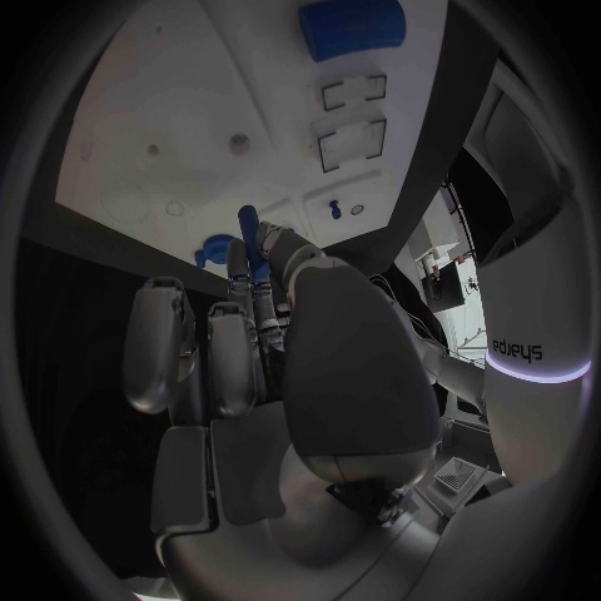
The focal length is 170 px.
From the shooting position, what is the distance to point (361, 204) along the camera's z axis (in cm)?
24.0

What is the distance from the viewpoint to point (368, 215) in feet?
0.902

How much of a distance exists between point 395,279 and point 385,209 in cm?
129.4

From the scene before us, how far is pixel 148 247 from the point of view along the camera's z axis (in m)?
0.196

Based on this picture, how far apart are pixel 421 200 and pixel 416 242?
55.51 inches

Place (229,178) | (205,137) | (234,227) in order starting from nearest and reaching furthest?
(205,137)
(229,178)
(234,227)

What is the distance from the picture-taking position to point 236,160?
0.128m

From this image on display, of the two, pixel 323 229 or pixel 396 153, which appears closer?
pixel 396 153

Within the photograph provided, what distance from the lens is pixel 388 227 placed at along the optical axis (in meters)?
0.336

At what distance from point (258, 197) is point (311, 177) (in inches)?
2.65

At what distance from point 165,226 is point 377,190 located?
0.304 m

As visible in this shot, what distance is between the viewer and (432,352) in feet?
1.373

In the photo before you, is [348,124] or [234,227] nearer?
[348,124]

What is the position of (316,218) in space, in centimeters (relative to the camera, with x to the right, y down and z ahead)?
(3.2, -10.3, 25.4)

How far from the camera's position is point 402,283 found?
133.6 centimetres

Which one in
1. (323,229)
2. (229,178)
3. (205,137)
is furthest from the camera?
(323,229)

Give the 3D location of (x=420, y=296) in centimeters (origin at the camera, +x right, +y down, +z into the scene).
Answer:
(112.5, -2.6, 128.9)

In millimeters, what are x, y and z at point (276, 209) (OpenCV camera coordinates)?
(-28, -100, 219)

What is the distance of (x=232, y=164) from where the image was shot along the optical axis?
0.130 metres

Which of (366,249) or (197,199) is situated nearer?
(197,199)

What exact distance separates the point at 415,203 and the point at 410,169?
0.351ft

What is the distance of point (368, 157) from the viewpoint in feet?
0.472

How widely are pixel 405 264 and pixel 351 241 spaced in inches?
53.37
